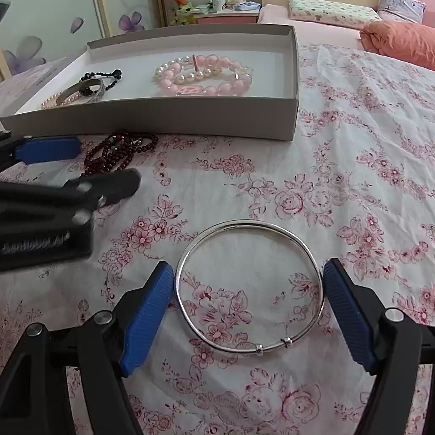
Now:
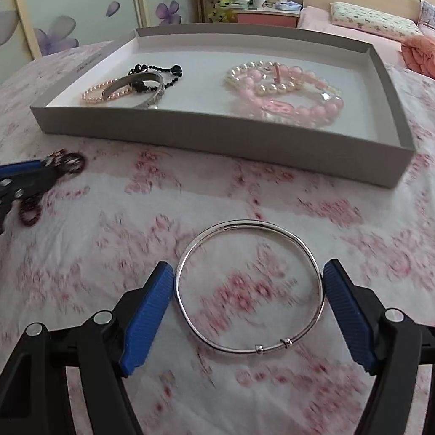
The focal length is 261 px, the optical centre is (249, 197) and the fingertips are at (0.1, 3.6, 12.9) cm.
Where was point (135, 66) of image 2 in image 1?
[85, 75]
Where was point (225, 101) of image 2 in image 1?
[151, 93]
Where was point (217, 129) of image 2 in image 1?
[131, 112]
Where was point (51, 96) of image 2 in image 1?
[15, 109]
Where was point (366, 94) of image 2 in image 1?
[282, 70]
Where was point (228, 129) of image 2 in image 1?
[140, 111]
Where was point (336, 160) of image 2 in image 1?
[228, 122]
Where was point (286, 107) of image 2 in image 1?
[196, 88]
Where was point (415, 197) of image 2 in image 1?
[316, 147]
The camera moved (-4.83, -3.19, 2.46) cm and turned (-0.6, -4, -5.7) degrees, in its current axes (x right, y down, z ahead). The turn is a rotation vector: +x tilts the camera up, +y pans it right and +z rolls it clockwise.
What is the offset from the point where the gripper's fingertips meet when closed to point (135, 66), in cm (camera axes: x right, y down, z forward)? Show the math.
In image 1: (85, 75)
Lens distortion: too large to triangulate
Estimated depth ~ 24.4 cm
Right of the camera ~ -12.7 cm
Down from the camera ~ -14.6 cm
Offset = (right, down, depth) - fingertips = (-12.7, -14.6, 24.4) - (0.1, 3.6, 12.9) = (-12.8, -18.2, 11.5) cm
Would closing now pinch that exact spot? no
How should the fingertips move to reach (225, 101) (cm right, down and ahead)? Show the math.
In image 1: (151, 93)
Lens distortion: too large to triangulate
Estimated depth ~ 20.9 cm
Right of the camera ~ -2.0 cm
Down from the camera ~ -8.1 cm
Offset = (right, down, depth) - fingertips = (-2.0, -8.1, 20.9) - (0.1, 3.6, 12.9) = (-2.1, -11.7, 8.0) cm
Would closing now pinch that exact spot? no
